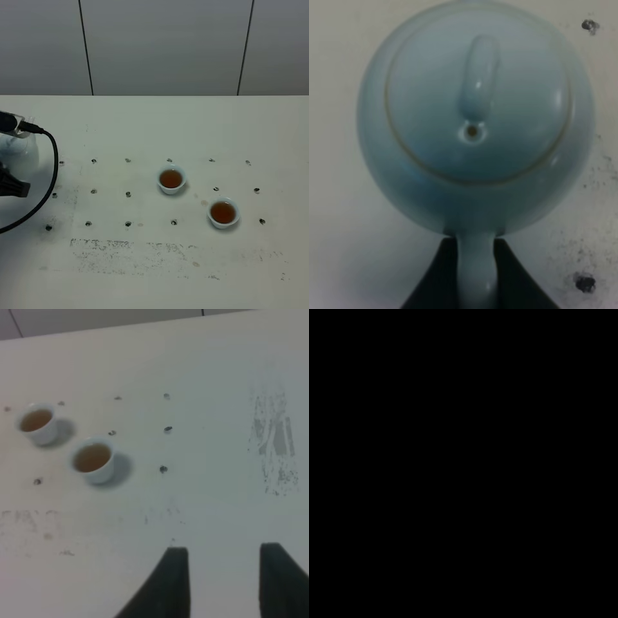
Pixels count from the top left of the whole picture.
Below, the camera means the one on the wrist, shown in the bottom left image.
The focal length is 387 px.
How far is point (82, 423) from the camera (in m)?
0.549
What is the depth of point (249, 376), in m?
0.570
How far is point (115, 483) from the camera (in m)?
0.473
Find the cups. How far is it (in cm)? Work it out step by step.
Location: (38, 424)
Edges: (32, 404), (40, 445)
Apparent span = √((40 - 32)² + (445 - 404)²) = 42 px
True span ≈ 5.5 cm
Depth = focal length × true span / apparent span = 387 × 5.5 / 42 = 50.7 cm
